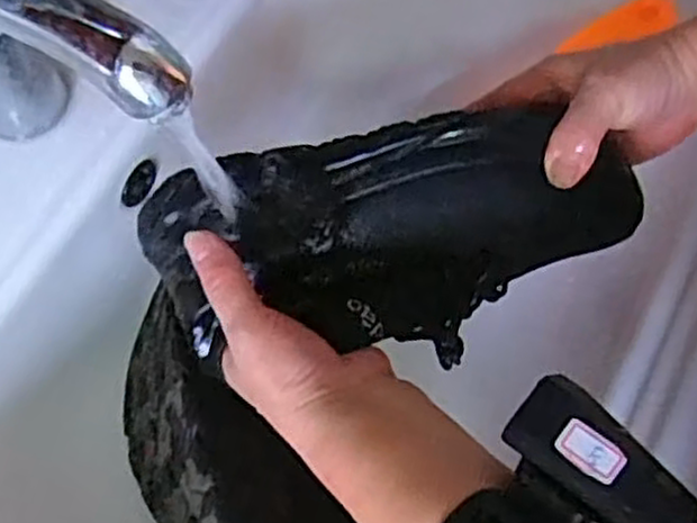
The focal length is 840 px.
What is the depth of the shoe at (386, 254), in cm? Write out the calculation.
Edge pixels: (160, 283), (644, 200)
Real size across the line of sight: about 24.5 cm
Apparent size = sqrt((644 - 160)^2 + (283 - 200)^2) = 491 px
Distance from the camera = focal length * real size / apparent size = 840 * 24.5 / 491 = 41.9 cm
